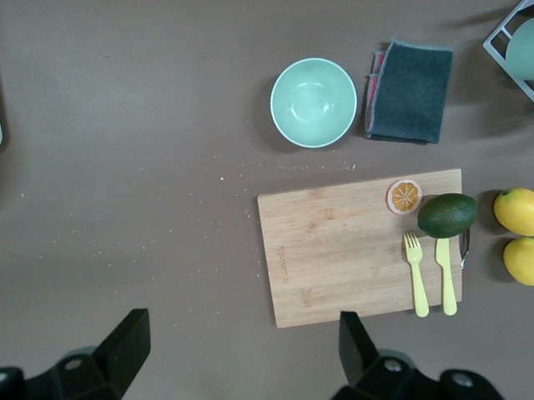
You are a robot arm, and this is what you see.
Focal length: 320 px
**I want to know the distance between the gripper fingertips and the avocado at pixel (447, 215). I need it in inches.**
The avocado at pixel (447, 215) is 15.9 inches away.

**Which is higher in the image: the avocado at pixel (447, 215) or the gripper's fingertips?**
In the image, the avocado at pixel (447, 215) appears higher than the gripper's fingertips.

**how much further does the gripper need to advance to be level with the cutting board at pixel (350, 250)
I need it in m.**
About 0.362 metres.

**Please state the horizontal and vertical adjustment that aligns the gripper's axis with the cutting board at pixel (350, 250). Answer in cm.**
The sideways and vertical offset from the gripper's axis to the cutting board at pixel (350, 250) is 14.9 centimetres to the right and 6.4 centimetres down.

